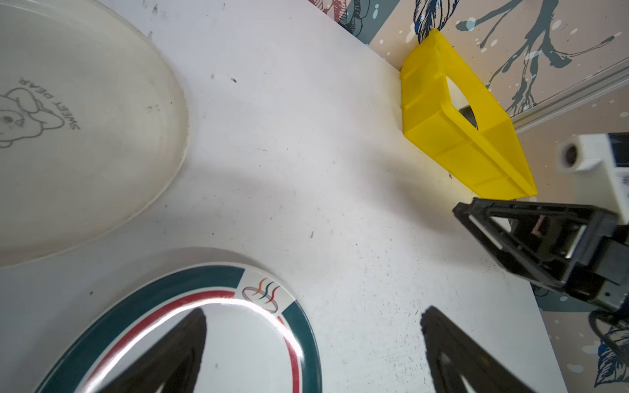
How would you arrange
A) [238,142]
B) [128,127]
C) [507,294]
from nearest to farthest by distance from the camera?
[128,127] < [238,142] < [507,294]

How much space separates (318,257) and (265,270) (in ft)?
0.205

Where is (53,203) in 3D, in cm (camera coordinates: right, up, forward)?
(-17.3, -0.8, 14.7)

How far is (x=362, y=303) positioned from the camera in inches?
10.22

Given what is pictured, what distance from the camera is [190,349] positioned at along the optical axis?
0.271 feet

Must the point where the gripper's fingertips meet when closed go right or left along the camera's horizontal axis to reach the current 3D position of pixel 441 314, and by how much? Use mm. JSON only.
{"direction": "right", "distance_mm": 51}

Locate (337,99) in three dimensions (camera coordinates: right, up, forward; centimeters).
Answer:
(4.0, 14.2, 36.5)

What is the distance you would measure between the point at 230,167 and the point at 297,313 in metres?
0.145

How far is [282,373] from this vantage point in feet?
0.624

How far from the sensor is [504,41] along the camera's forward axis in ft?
1.685

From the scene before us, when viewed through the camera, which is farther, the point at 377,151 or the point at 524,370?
the point at 524,370

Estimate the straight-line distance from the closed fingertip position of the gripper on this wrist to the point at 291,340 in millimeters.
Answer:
128

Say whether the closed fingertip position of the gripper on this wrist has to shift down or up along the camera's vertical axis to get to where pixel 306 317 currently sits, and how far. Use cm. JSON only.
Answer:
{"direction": "down", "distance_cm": 5.6}

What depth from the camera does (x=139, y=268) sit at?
161mm

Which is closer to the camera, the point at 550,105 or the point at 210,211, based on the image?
the point at 210,211

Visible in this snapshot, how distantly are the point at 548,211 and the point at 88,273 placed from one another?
35.9cm

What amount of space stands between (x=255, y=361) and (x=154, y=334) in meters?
0.079

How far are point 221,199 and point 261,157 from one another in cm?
6.5

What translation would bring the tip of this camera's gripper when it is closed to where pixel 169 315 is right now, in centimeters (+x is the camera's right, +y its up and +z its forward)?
(-10.2, -3.2, 6.3)

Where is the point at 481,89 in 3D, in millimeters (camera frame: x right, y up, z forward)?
(431, 243, 565)

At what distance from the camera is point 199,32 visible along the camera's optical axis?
0.845ft

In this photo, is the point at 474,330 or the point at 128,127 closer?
the point at 128,127

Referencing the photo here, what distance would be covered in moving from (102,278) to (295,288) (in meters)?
0.148

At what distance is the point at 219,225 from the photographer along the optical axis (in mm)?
201

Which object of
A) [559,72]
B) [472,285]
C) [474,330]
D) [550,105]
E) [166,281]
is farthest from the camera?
[550,105]

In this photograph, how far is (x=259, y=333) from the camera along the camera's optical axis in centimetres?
19.0

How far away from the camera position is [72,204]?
15.2 cm
